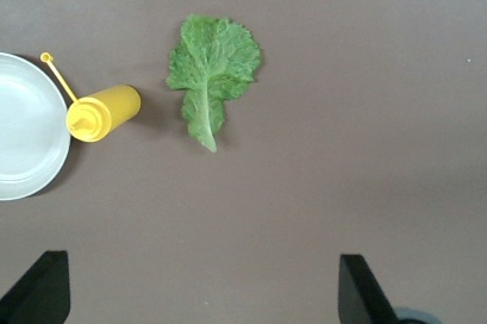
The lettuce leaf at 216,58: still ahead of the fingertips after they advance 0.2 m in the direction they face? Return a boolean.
True
